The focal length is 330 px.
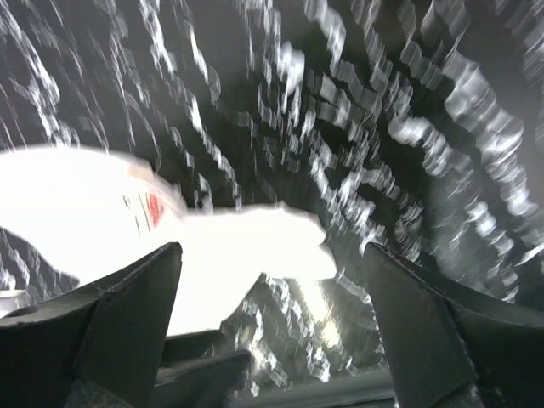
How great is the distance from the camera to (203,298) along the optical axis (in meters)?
0.437

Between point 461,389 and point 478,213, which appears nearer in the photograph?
point 461,389

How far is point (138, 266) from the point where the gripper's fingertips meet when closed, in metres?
0.057

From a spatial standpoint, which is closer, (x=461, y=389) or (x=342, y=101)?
(x=461, y=389)

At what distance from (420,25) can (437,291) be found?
0.301 metres

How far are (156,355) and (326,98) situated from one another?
0.296 m

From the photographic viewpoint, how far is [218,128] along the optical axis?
0.391 meters

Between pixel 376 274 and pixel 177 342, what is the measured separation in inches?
7.32

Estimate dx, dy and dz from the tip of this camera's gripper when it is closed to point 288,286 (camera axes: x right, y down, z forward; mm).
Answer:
(18, 76, 251)

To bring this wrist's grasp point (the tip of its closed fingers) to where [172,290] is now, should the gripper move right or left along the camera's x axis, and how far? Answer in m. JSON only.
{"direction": "left", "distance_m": 0.040}

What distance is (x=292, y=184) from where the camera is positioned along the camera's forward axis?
37.4 cm

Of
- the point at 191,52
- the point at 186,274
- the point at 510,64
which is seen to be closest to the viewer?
the point at 510,64

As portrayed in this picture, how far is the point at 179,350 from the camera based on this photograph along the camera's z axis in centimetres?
25.3

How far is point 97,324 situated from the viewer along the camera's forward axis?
80 millimetres

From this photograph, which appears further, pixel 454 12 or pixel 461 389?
pixel 454 12

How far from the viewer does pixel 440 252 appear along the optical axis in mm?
336

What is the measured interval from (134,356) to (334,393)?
0.377 metres

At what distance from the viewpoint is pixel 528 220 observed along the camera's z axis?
0.305 metres

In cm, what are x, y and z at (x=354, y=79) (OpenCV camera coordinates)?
(7.9, -12.8, 33.2)

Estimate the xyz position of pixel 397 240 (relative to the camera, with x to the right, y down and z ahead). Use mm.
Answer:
(128, 35, 348)

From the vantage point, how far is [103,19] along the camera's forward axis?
1.361ft

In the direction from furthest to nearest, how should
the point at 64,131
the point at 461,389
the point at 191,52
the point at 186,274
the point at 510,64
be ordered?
the point at 64,131, the point at 186,274, the point at 191,52, the point at 510,64, the point at 461,389

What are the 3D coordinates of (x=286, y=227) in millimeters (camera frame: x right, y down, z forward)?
(12, 23, 386)

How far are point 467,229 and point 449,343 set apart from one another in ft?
0.940

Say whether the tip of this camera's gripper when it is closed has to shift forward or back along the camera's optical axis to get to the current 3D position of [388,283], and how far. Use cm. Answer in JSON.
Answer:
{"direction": "back", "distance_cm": 3.0}

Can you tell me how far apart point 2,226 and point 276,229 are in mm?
482

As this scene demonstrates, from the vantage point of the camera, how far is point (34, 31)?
1.490ft
